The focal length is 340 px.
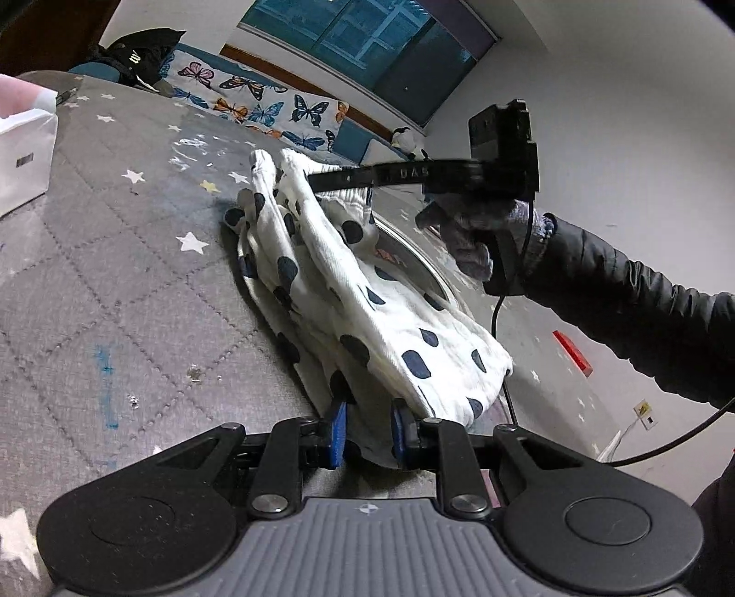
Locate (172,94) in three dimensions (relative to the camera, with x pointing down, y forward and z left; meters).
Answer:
(-1.032, 1.097, 0.895)

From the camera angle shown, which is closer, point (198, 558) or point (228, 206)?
point (198, 558)

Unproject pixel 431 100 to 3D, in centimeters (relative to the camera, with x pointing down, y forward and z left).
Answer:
(-209.2, 270.5, -57.4)

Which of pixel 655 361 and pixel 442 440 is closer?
pixel 442 440

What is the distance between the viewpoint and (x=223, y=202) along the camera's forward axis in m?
0.263

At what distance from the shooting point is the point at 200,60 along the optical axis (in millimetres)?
1212

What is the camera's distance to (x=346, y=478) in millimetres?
145

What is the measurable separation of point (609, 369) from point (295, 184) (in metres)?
1.989

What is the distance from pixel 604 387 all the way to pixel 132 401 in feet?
6.811

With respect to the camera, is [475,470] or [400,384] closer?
[475,470]

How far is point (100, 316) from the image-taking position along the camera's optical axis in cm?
11.9

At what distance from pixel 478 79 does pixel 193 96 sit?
2.505 m

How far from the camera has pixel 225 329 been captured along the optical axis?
166 millimetres

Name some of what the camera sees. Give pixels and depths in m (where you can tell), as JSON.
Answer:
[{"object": "grey star-printed mat", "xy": [115, 256], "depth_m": 0.146}, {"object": "white box", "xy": [23, 155]}]

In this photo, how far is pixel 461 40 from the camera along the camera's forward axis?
227.0 cm

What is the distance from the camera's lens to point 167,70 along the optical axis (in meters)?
1.123

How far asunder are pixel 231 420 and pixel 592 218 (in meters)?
2.291

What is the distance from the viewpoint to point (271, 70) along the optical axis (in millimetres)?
1660
